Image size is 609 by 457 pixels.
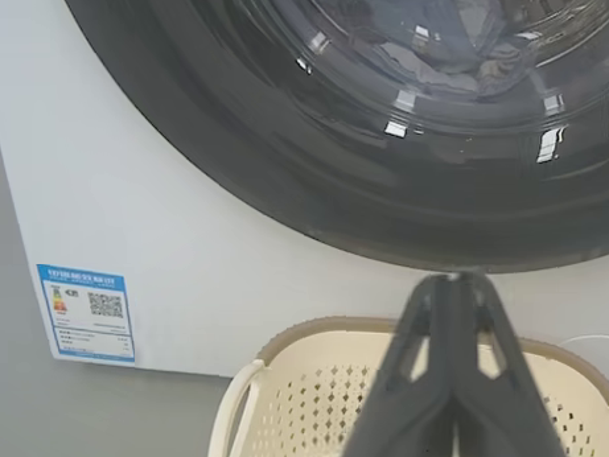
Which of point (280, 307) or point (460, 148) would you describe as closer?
point (460, 148)

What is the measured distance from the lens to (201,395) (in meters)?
0.662

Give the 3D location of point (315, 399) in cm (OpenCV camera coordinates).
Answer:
(1.2, 15.3, 58.6)

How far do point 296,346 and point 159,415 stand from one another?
0.179m

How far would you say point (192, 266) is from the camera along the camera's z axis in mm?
570

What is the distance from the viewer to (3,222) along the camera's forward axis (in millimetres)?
841

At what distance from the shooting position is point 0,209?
0.860m

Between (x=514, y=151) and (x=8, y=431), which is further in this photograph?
(x=8, y=431)

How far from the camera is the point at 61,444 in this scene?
2.034 ft

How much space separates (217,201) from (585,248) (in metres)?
0.283

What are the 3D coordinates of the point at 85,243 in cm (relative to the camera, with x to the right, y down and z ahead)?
(-16.9, 1.2, 57.3)

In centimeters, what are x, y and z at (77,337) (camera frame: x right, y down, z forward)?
(-19.7, 9.9, 64.5)

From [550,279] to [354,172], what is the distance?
0.204 meters

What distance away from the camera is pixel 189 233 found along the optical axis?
0.549 meters

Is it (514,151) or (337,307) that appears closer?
(514,151)

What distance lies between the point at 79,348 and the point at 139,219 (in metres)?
0.174

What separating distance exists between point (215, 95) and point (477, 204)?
18.6cm

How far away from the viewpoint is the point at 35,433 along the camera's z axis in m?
0.626

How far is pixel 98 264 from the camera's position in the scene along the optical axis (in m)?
0.585

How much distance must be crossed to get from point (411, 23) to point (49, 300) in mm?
390

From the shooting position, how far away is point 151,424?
637 mm
